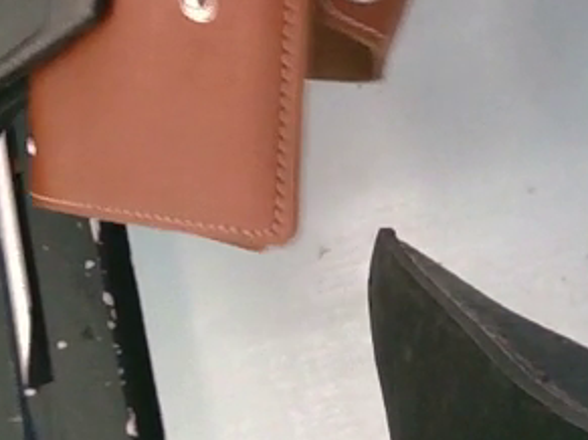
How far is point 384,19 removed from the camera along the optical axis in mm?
184

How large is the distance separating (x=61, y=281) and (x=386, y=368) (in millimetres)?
264

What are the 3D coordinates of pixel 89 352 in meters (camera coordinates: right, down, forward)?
(-0.088, 0.056, 0.370)

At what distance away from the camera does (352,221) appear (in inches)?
12.37

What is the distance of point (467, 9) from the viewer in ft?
0.970

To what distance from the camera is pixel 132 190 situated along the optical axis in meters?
0.200

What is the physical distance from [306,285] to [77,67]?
145mm

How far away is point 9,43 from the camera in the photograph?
20.4cm

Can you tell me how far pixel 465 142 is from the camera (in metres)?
0.295

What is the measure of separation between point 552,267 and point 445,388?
0.588 ft

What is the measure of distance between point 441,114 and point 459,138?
0.011m

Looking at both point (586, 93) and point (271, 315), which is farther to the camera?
point (271, 315)

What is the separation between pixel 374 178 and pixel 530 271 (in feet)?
0.199

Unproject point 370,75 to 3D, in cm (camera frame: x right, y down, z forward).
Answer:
(1.6, -3.1, 19.0)

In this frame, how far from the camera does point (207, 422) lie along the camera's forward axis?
1.120 ft

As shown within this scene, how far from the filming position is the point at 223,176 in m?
0.187

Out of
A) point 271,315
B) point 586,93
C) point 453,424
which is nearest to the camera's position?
point 453,424

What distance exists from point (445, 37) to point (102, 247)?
0.168m

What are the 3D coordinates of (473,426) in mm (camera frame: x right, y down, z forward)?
(20, 23, 102)

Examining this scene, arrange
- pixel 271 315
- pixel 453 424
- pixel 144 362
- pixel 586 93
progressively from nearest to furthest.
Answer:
pixel 453 424, pixel 586 93, pixel 271 315, pixel 144 362

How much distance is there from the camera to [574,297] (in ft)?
0.910
